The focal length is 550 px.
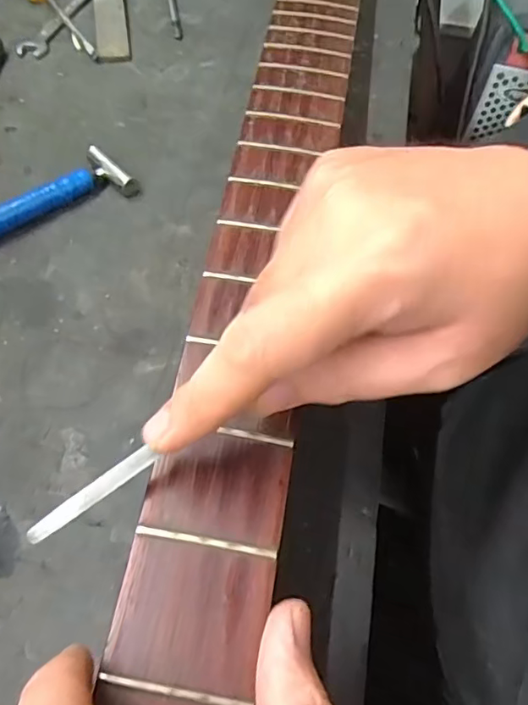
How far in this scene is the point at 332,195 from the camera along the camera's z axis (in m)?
0.173

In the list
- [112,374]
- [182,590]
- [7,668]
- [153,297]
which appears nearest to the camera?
[182,590]

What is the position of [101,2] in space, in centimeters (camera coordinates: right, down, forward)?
(-13.3, -28.5, 45.1)

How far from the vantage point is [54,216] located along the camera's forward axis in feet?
1.080

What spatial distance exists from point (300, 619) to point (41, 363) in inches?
7.10

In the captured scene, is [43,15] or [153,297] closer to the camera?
[153,297]

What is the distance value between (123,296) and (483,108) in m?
0.736

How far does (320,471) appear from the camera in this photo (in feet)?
0.838

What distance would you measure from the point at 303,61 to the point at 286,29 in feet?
0.141

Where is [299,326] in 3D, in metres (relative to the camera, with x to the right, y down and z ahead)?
(0.010, -0.007, 0.158)

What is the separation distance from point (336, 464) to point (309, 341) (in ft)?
0.379

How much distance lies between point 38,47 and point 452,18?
805 millimetres

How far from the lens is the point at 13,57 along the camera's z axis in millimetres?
414

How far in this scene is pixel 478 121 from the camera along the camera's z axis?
0.837 metres

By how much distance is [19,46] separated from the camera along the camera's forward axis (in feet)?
1.380

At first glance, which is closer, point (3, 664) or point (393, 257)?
point (393, 257)

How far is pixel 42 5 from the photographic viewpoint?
1.482ft

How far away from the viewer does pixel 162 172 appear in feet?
1.181

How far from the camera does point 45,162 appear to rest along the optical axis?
354 mm

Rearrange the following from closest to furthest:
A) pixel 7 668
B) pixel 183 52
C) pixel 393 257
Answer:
pixel 393 257 < pixel 7 668 < pixel 183 52

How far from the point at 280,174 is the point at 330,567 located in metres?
0.201

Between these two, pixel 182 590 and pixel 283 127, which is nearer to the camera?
pixel 182 590

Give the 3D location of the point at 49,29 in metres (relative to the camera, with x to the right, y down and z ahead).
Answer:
(-0.170, -0.254, 0.433)
